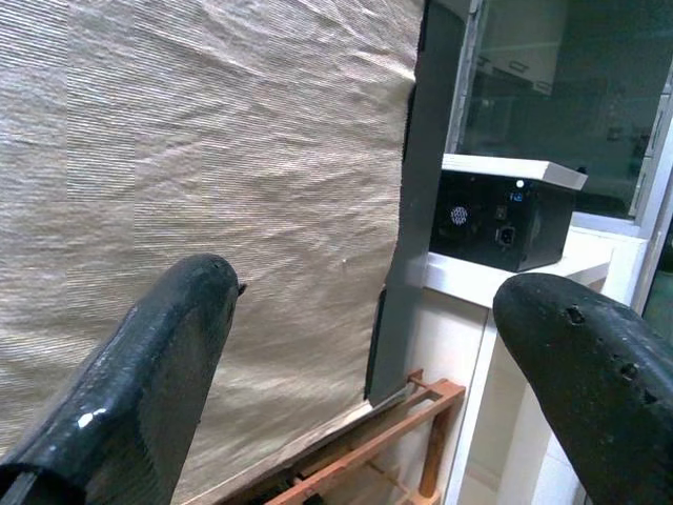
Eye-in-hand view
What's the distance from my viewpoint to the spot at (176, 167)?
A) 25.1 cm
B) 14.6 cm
A)
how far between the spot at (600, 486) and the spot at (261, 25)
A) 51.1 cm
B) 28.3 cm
B)
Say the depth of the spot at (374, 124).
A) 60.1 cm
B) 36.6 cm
B)
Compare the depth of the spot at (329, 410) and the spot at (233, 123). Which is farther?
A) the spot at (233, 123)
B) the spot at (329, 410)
B)
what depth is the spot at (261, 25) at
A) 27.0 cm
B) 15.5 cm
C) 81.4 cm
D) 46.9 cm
A)
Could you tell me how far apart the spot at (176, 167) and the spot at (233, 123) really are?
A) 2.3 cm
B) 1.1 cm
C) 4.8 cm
C)
